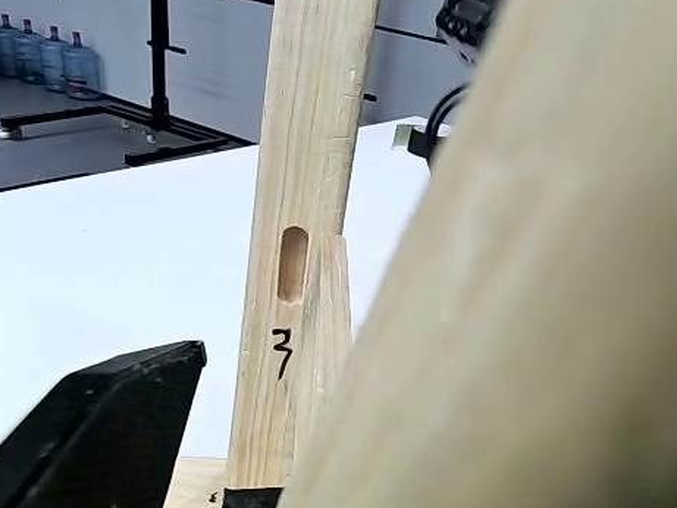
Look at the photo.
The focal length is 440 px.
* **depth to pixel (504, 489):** 6.5 centimeters
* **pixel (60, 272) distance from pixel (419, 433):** 42.4 centimeters
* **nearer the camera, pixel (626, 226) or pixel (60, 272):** pixel (626, 226)
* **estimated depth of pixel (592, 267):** 5.4 centimeters
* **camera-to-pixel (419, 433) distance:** 6.3 centimeters
